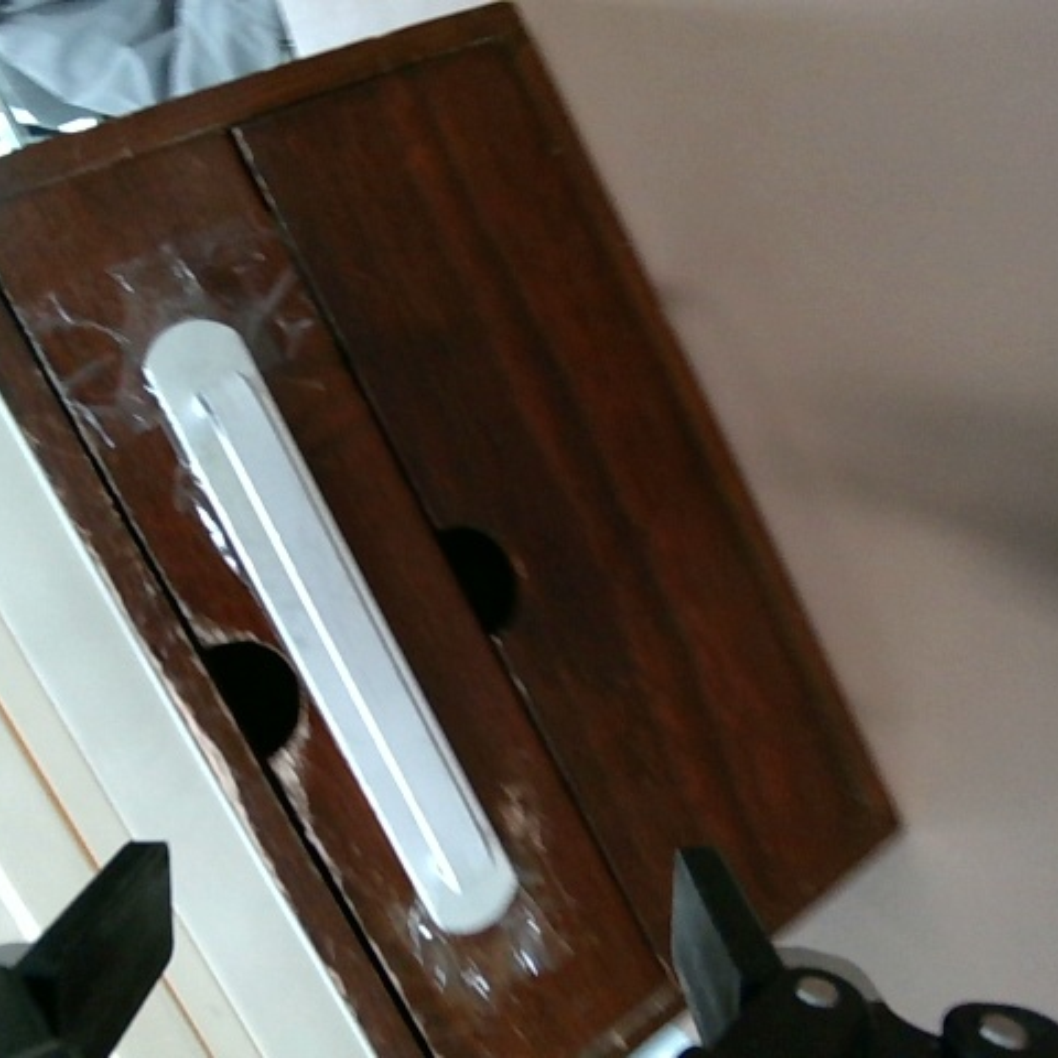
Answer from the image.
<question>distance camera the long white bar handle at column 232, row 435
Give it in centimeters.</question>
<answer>Roughly 25 cm</answer>
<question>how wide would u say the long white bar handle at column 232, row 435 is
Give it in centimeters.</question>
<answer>Roughly 3 cm</answer>
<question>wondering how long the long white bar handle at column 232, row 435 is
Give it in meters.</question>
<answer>Roughly 0.22 m</answer>
